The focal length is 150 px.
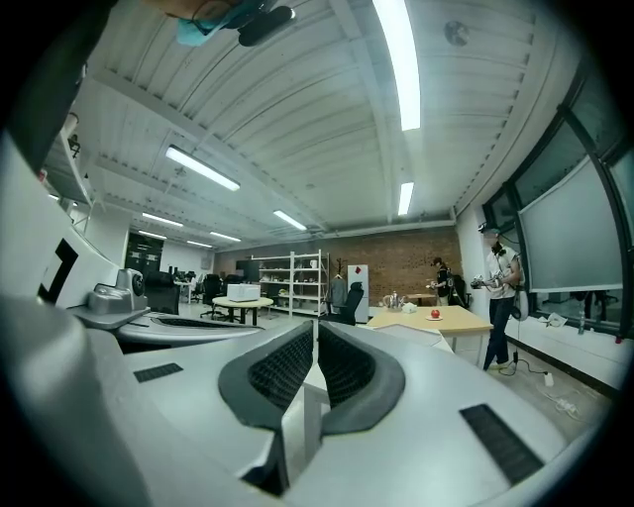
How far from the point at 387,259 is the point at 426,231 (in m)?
1.360

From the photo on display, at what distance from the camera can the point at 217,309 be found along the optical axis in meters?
3.774

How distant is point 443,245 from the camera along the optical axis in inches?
131.55

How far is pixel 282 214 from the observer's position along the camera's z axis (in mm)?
3101

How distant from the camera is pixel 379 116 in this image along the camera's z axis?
114.5 centimetres

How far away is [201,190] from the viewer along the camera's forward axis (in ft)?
8.592

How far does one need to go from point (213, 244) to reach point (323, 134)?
6.162 metres

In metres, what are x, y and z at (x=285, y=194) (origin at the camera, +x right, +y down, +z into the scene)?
(-0.630, -1.100, 2.852)

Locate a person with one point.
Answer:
[499,287]

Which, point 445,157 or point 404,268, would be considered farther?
point 404,268

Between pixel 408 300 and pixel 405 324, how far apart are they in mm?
2977

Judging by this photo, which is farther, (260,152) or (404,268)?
(404,268)

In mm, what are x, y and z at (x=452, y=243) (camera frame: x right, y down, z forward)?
(3605, -183, 3238)

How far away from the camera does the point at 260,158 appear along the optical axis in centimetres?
197.5

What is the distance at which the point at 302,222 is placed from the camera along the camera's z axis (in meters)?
4.545

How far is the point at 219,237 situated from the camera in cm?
538.9

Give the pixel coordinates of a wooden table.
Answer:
[437, 318]

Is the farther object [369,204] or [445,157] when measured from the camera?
[369,204]

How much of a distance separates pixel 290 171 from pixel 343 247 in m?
2.877
